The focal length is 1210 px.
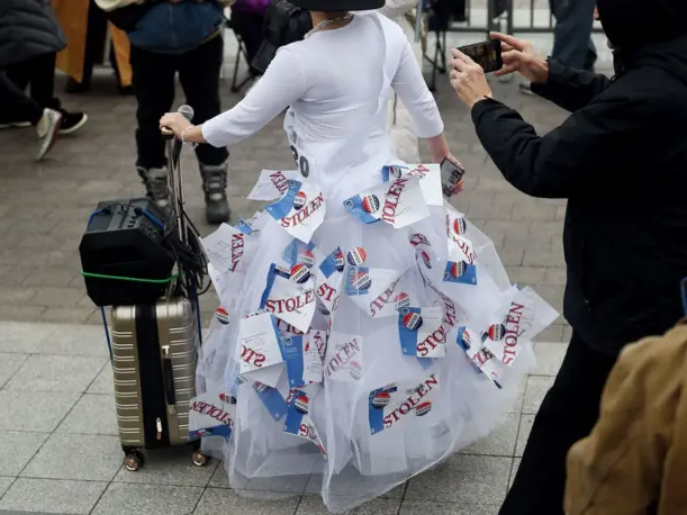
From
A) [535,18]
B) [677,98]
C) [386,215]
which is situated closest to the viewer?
[677,98]

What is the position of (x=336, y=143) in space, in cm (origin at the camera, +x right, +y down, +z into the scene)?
(-2, -37, 390)

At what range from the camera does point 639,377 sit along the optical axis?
5.35 ft

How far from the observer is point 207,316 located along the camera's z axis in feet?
18.3

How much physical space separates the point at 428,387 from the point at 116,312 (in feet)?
3.54

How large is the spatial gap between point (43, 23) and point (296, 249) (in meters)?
4.80

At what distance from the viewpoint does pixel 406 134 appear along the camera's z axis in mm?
5660

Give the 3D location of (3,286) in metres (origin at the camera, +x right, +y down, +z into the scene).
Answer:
(-1.71, 0.14, 6.09)

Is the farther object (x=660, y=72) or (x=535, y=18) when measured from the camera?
(x=535, y=18)

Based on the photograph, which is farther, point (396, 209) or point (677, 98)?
point (396, 209)

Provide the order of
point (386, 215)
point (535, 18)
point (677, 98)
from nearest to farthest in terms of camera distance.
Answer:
1. point (677, 98)
2. point (386, 215)
3. point (535, 18)

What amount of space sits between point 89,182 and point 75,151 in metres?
0.77

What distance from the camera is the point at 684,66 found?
2707 mm

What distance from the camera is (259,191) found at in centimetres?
417

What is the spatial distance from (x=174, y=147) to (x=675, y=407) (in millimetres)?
2740

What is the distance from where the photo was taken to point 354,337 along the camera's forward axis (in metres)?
3.82

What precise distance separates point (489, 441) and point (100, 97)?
6.22 m

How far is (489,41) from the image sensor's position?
3.32 meters

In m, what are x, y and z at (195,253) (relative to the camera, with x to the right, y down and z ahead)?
(-0.52, -0.01, 4.22)

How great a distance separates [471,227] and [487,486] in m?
0.91

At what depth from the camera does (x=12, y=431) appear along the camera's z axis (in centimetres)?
459

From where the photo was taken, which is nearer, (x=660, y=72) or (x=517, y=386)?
(x=660, y=72)

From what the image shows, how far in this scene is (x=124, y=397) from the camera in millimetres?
4153
